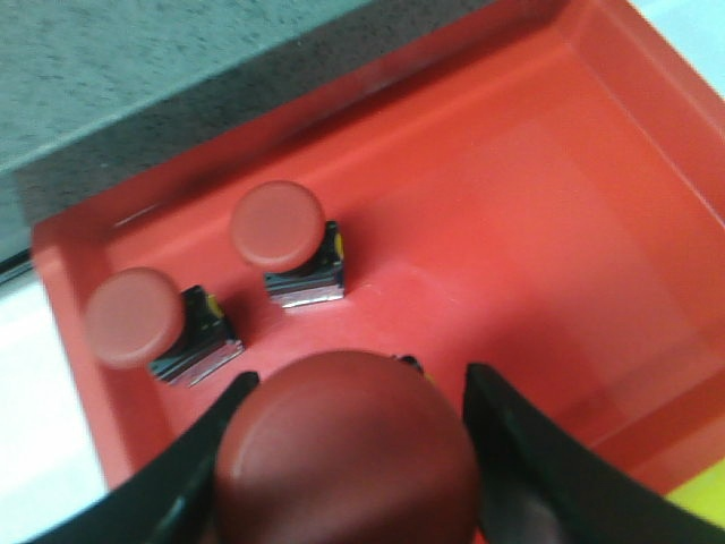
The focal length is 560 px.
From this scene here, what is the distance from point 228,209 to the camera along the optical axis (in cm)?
30.5

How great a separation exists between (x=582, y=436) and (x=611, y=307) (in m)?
0.062

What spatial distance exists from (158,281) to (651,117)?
25.6 cm

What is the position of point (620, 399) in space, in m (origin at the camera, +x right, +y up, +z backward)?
(0.118, -0.063, -0.254)

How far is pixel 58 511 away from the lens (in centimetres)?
26.9

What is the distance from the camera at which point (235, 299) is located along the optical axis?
287 mm

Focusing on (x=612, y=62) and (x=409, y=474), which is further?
(x=612, y=62)

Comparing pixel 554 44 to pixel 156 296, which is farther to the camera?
pixel 554 44

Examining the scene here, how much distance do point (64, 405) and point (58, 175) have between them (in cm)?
12.2

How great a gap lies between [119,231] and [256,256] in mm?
126

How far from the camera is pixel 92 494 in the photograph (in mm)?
270

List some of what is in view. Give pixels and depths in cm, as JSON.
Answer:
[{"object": "red button", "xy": [347, 452], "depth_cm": 7.3}, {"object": "red tray", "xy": [545, 215], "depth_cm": 28.9}]

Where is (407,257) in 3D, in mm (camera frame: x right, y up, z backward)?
(25, 1, -288)

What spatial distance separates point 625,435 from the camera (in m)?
0.243

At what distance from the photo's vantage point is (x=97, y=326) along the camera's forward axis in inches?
8.38

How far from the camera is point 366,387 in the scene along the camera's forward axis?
78 millimetres

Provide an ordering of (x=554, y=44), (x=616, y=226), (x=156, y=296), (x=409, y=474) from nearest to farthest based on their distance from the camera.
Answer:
(x=409, y=474) → (x=156, y=296) → (x=616, y=226) → (x=554, y=44)

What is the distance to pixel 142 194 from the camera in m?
0.284
